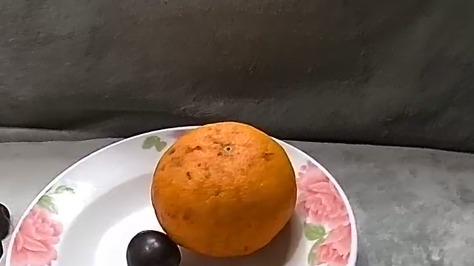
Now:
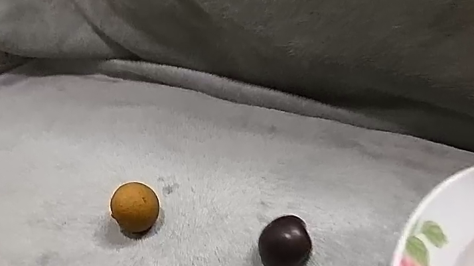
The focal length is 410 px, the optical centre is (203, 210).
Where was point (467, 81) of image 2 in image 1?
[126, 86]
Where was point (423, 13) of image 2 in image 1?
[80, 49]
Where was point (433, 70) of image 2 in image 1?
[101, 86]
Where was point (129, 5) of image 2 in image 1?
out of view
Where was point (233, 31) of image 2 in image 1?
out of view
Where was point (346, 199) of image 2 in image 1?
hidden
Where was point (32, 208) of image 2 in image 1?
out of view
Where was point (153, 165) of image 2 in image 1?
out of view
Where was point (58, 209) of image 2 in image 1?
out of view
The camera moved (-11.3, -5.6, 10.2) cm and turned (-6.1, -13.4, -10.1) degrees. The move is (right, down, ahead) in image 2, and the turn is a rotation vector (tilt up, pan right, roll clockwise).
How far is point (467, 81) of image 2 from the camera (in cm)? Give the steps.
Match in image 1: (126, 86)
Lens distortion: too large to triangulate
Depth: about 18.0 cm
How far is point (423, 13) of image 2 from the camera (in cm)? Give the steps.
Match in image 1: (80, 49)
Lens distortion: too large to triangulate
Depth: about 16.8 cm
